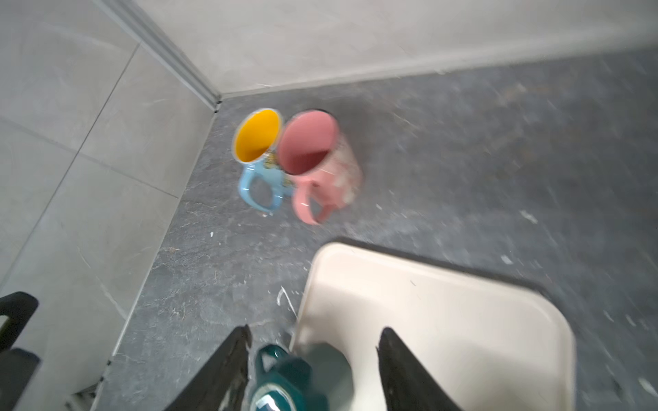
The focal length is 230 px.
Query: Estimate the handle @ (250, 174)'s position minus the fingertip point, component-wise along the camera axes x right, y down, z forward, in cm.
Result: (-8.9, -9.1, 23.4)
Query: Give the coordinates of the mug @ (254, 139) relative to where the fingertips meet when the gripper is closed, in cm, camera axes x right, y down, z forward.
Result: (-9.3, -14.8, 27.1)
